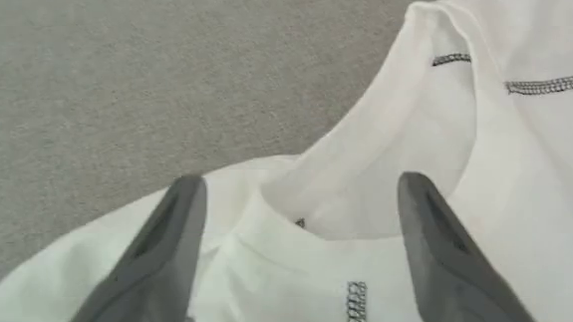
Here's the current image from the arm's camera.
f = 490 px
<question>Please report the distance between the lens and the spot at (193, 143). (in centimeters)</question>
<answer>It's about 22.5 centimeters away.</answer>
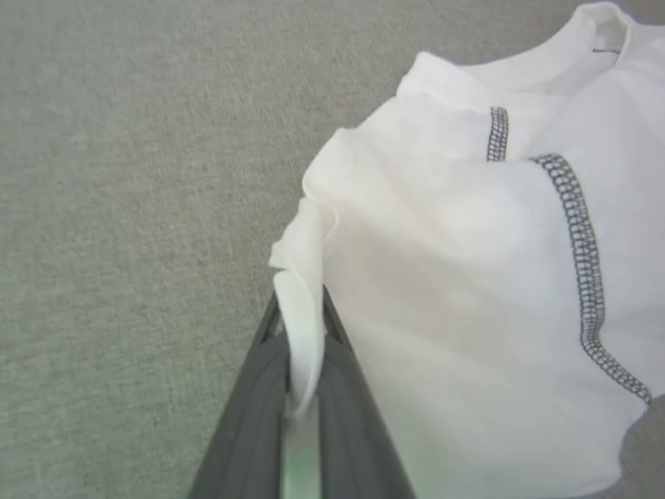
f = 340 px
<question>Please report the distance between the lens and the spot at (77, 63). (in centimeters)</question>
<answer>It's about 15.4 centimeters away.</answer>
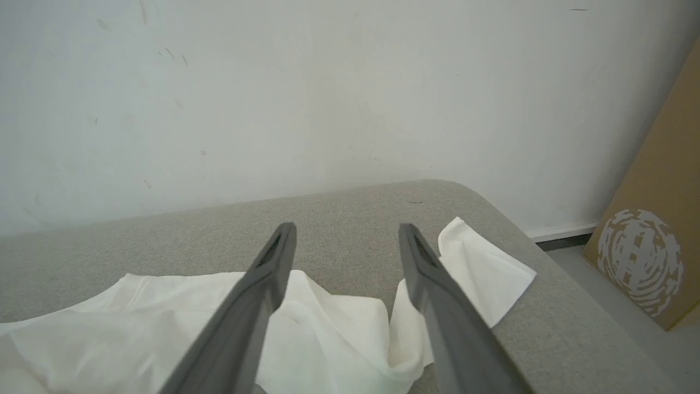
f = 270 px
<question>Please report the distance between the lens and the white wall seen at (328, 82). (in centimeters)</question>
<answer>It's about 43.8 centimeters away.</answer>
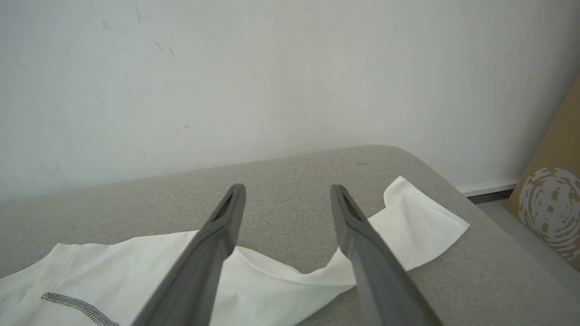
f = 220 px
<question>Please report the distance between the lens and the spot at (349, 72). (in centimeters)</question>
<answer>It's about 45.3 centimeters away.</answer>
